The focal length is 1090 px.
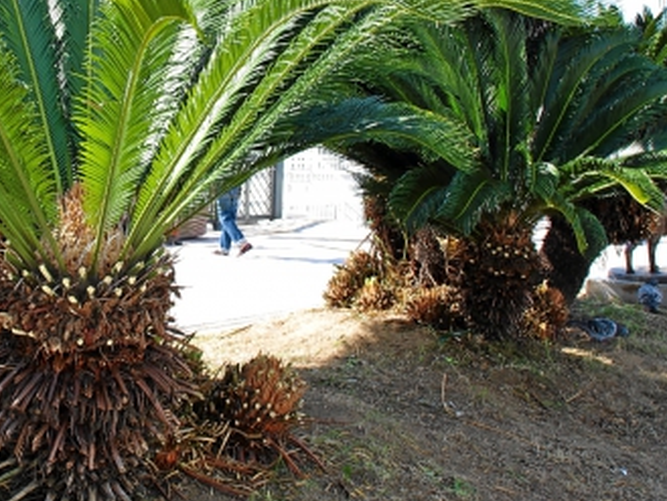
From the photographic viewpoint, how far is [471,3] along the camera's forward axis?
17.3 feet

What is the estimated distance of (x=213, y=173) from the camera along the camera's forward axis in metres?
5.03

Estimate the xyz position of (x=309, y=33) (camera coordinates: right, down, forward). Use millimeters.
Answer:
(-104, -949, 4780)

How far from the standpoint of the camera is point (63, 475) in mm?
4814

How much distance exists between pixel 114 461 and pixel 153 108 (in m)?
1.55

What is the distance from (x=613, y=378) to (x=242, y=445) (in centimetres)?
400

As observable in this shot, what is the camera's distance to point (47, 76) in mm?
5040

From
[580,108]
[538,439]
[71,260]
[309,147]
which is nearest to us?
[71,260]

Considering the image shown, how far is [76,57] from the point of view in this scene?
17.1 ft

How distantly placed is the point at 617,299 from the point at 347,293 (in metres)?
4.02

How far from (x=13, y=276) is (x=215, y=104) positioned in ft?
4.03

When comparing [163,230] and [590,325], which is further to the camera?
[590,325]

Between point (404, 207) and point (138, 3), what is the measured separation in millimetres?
4098

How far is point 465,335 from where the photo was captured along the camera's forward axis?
8.70 meters

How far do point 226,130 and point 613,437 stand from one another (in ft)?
13.4

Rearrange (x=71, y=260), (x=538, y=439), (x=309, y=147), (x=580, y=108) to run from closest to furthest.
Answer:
(x=71, y=260) → (x=309, y=147) → (x=538, y=439) → (x=580, y=108)

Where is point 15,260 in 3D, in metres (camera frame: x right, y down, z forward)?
(-1.45, 0.06, 4.88)

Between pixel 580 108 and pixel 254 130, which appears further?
pixel 580 108

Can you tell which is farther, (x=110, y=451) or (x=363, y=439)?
(x=363, y=439)

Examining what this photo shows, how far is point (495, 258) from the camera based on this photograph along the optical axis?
851cm

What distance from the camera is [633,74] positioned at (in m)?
8.96

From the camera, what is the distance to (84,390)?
4678 mm

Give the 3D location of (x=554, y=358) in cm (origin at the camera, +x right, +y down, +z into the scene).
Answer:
(163, 79, 884)
